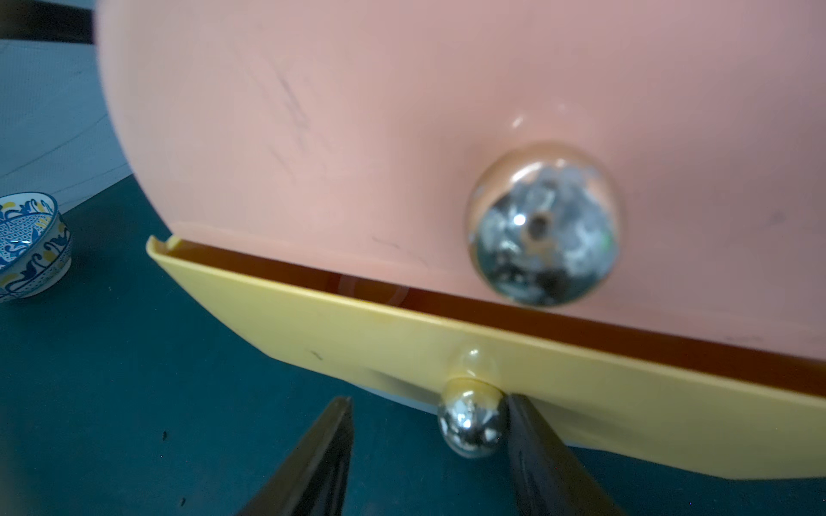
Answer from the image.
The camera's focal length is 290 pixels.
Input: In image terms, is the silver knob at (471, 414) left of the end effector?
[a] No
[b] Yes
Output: [a] No
